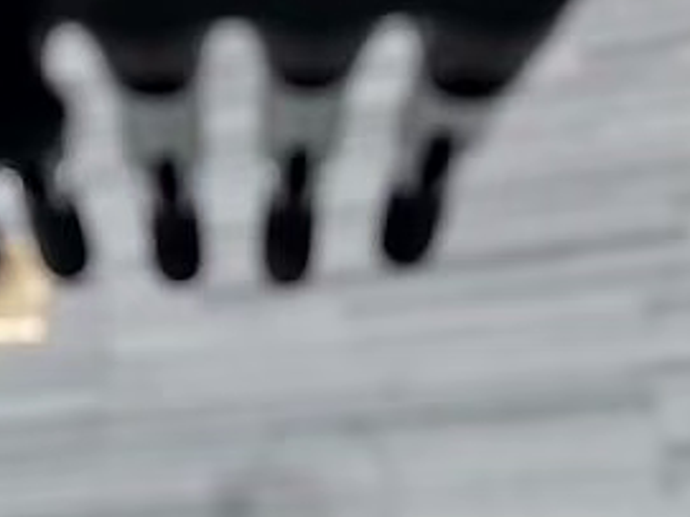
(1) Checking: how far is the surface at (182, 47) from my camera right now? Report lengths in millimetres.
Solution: Its depth is about 99mm.
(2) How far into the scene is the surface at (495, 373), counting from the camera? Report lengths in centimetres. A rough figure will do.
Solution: The surface at (495, 373) sits about 71cm away.
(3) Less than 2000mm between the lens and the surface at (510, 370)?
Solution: Yes
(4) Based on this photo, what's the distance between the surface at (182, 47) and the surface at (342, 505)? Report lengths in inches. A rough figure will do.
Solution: Looks like 24in.
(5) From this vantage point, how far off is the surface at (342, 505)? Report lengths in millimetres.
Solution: Around 658mm.
